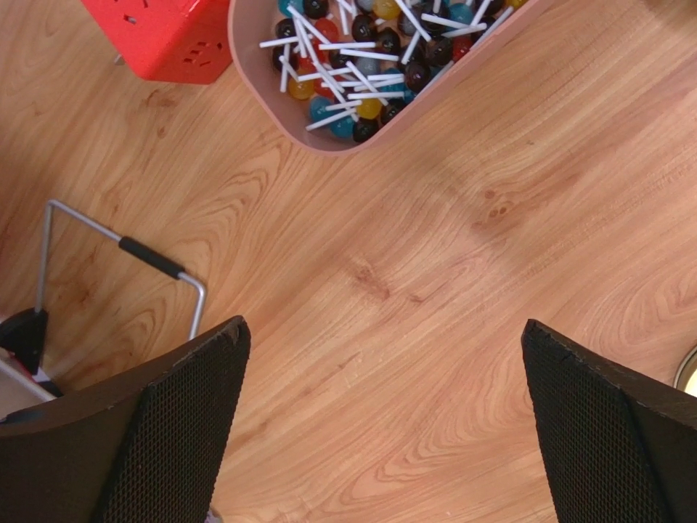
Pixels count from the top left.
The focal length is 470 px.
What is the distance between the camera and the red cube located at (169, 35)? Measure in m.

approx. 0.237 meters

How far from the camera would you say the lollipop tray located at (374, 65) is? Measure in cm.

approx. 24.2 centimeters

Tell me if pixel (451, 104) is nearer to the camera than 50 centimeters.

yes

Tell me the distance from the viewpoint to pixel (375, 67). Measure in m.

approx. 0.242 meters

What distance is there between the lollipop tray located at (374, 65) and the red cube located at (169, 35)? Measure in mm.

approx. 101 millimeters

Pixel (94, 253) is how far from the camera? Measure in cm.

approx. 38.7 centimeters

